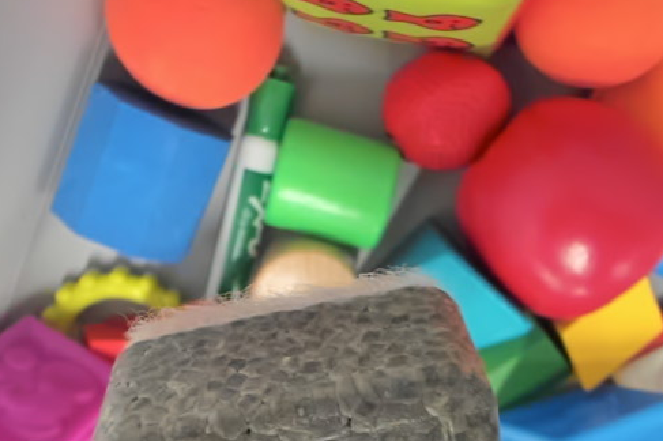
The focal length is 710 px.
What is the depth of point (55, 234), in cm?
28.2
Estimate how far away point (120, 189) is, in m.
0.23
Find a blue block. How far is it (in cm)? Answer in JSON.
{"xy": [146, 162], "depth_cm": 23.4}
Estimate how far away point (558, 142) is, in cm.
23.6
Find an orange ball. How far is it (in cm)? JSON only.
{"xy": [193, 22], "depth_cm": 22.2}
